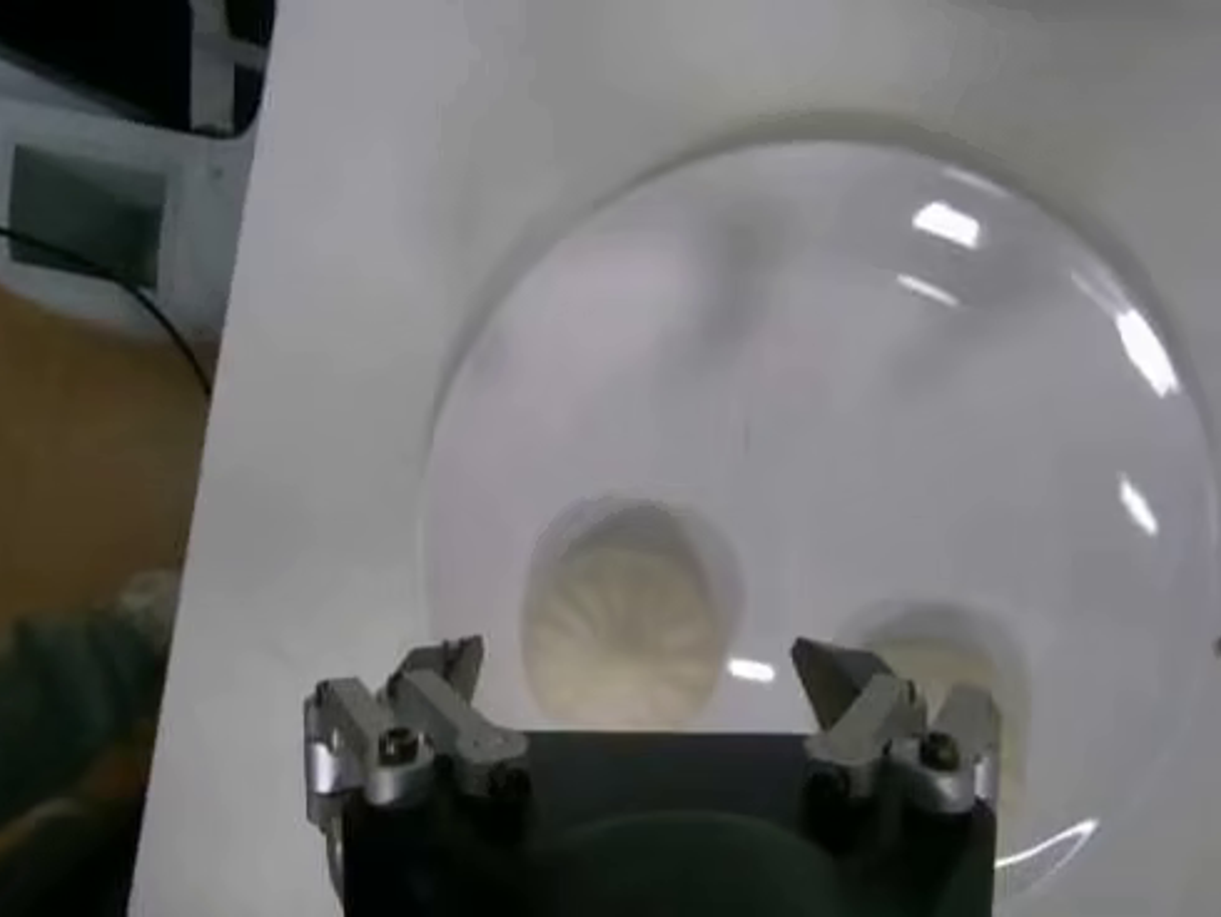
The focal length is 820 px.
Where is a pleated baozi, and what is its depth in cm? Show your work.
Pixel: (631, 611)
Endpoints: (524, 637), (723, 637)
Apparent size = 723 − 524 = 199 px
True size ≈ 8.3 cm
Depth = focal length × true size / apparent size = 820 × 8.3 / 199 = 34.2 cm
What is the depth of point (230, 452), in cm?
34.6
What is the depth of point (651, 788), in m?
0.148
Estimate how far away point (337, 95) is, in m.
0.340
